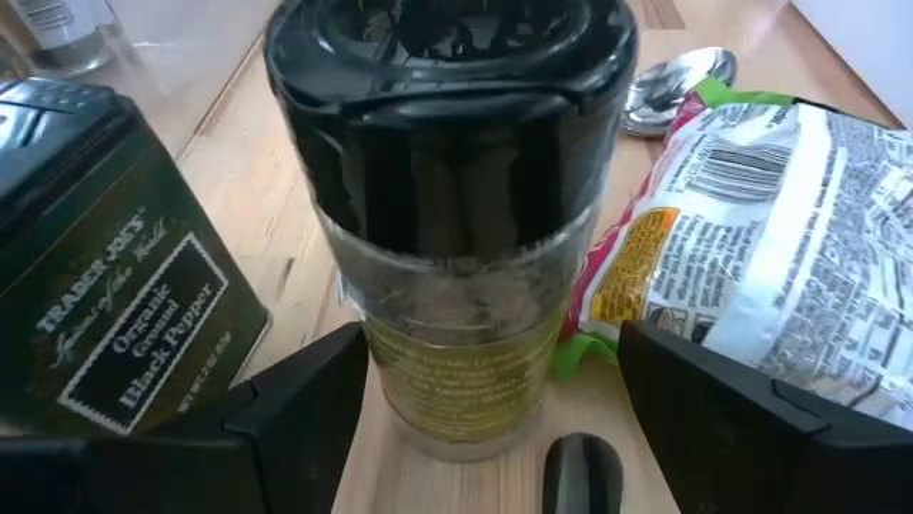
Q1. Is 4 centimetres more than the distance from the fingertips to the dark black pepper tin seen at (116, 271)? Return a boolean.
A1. false

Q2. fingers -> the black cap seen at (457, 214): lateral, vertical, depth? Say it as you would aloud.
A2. one centimetre to the left, four centimetres up, four centimetres back

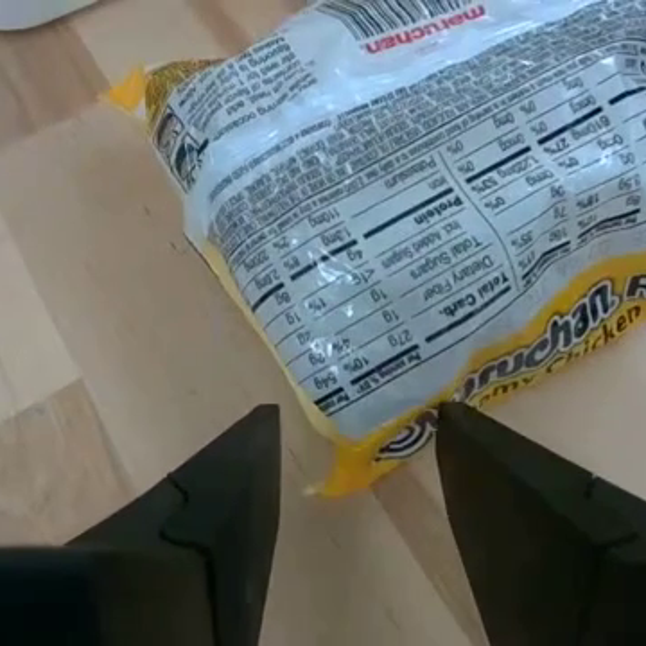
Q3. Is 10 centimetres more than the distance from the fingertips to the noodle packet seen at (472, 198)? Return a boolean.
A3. true

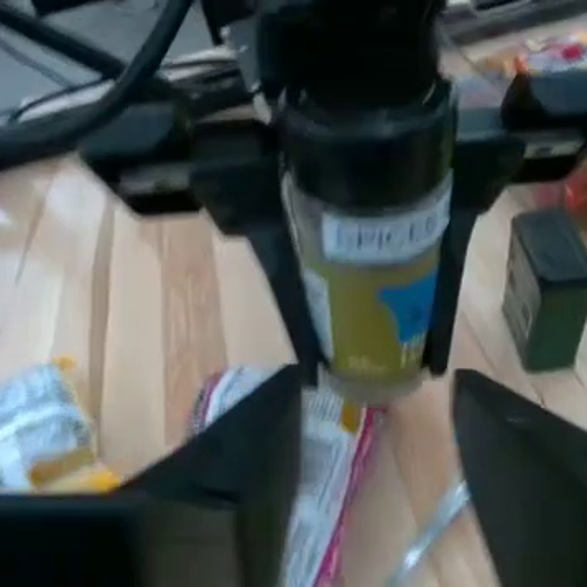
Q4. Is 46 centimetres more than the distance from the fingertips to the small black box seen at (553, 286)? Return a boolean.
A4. true

